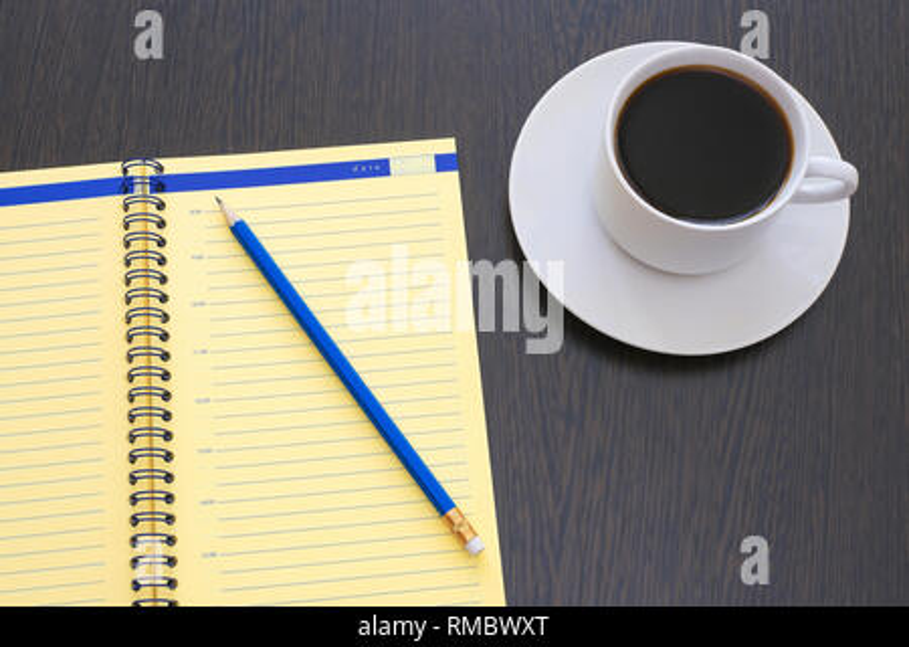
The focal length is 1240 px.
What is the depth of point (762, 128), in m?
0.492
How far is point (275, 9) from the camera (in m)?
0.581
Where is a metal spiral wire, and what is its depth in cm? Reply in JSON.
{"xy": [150, 385], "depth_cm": 53.0}
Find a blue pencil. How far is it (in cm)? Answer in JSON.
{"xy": [352, 381], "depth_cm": 52.7}
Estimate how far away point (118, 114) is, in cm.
56.6
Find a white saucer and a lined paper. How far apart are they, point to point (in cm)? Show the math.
White saucer: pixel (643, 286), depth ≈ 51.8 cm
Lined paper: pixel (291, 407), depth ≈ 53.0 cm
Offset across the image ≈ 15.7 cm
Depth offset = 53.0 - 51.8 = 1.2 cm
Distance = sqrt(offset across the image^2 + depth offset^2) = sqrt(15.7^2 + 1.2^2) = 15.7 cm
